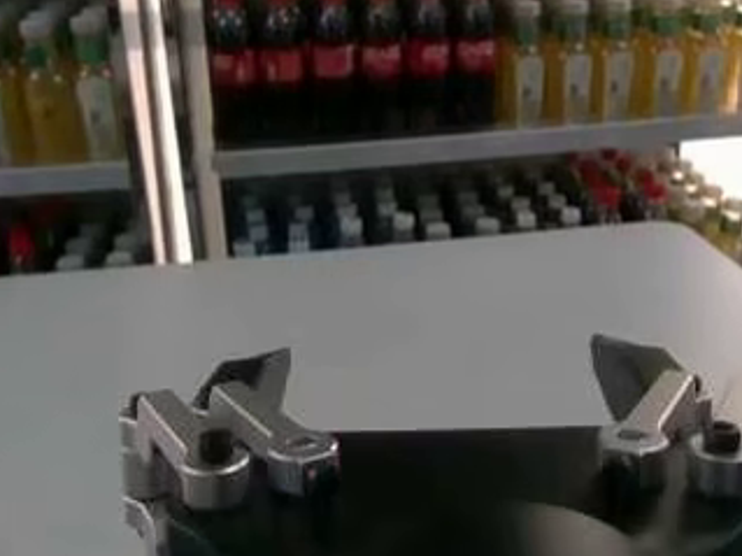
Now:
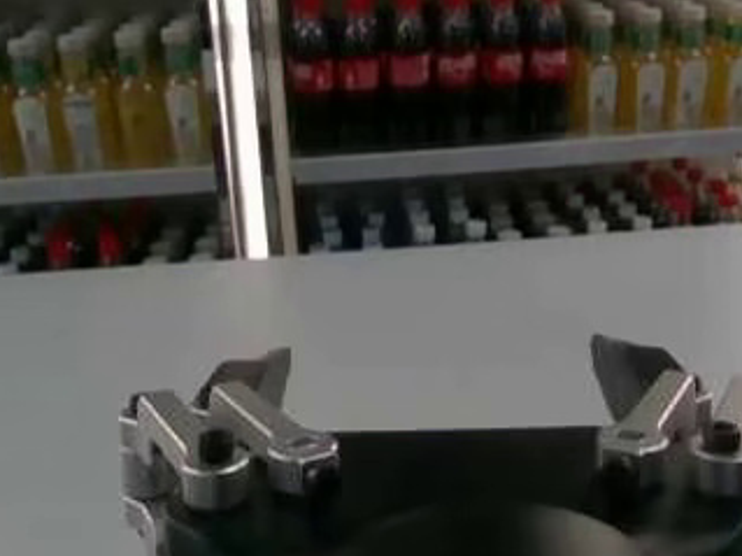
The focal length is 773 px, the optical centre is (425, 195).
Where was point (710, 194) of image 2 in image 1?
[638, 184]
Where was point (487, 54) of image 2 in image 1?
[413, 45]
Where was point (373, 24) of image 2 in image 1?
[295, 13]
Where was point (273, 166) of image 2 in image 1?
[193, 160]
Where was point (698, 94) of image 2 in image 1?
[625, 85]
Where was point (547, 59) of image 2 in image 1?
[474, 50]
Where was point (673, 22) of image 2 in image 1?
[600, 13]
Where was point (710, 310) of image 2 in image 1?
[622, 313]
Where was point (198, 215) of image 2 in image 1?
[118, 210]
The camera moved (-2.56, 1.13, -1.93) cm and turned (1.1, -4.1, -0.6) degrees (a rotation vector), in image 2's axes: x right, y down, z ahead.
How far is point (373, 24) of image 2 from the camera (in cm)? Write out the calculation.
Same point in image 1: (295, 13)
Lens distortion: small
With the camera's turn undone = (295, 13) rotated by (-1.1, 4.1, 0.6) degrees = (354, 29)
Disparity in x = 354 - 373 = -19 px
Pixels from centre = 354 - 425 = -71 px
Depth = (focal length * move right - pixels from centre * move ahead) / disparity = (773 * (-2.56) - (-71) * (-1.93)) / (-19) = (-1978.88 - 137.03) / (-19) = -2115.91 / (-19) = 111.4 cm
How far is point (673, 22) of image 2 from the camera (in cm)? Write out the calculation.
Same point in image 1: (600, 13)
Lens distortion: small
With the camera's turn undone = (600, 13) rotated by (-1.1, 4.1, 0.6) degrees = (660, 27)
Disparity in x = 660 - 673 = -13 px
Pixels from centre = 660 - 425 = 235 px
Depth = (focal length * move right - pixels from centre * move ahead) / disparity = (773 * (-2.56) - 235 * (-1.93)) / (-13) = (-1978.88 - (-453.55)) / (-13) = -1525.33 / (-13) = 117.3 cm
